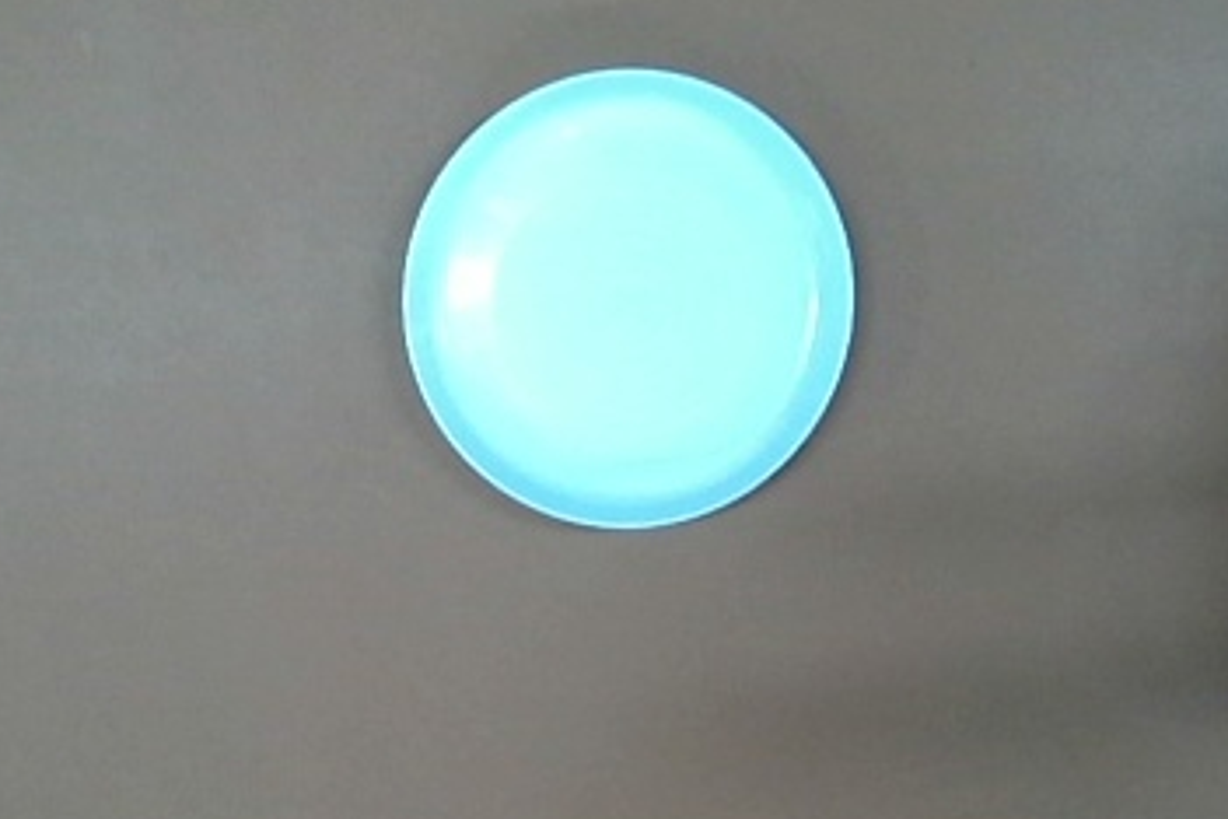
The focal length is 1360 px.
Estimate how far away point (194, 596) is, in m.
0.609
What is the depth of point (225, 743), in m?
0.620
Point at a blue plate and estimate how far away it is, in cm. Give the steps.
Location: (624, 267)
Edges: (627, 71), (627, 526)
Span in the image = 526 − 71 = 455 px
Physical span ≈ 18.5 cm
Depth = focal length × physical span / span in the image = 1360 × 18.5 / 455 = 55.3 cm
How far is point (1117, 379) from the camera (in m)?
0.575
